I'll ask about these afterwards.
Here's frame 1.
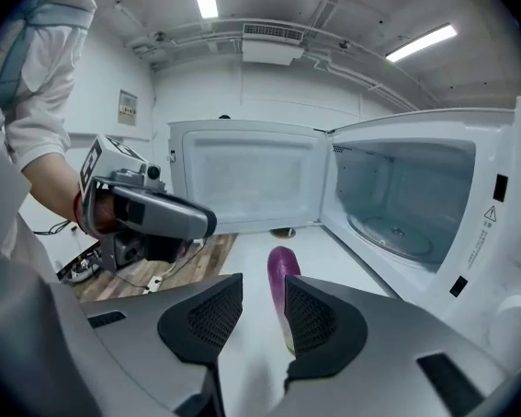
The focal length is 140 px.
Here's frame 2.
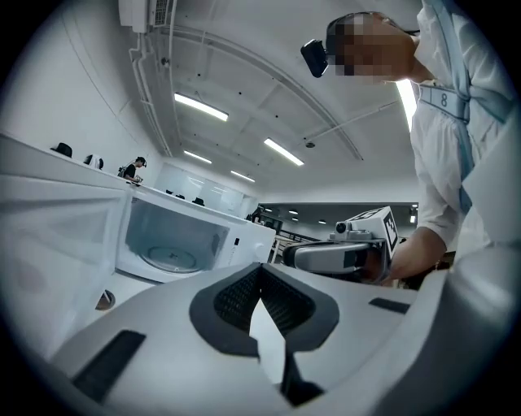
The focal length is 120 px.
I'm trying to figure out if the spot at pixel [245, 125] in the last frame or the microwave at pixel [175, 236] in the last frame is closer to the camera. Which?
the microwave at pixel [175, 236] in the last frame
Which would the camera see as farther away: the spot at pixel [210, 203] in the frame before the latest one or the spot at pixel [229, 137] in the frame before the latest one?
the spot at pixel [210, 203] in the frame before the latest one
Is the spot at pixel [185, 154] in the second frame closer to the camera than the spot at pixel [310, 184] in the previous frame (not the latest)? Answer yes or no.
no
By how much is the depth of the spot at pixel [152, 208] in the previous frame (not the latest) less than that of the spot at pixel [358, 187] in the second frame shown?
267.2 cm
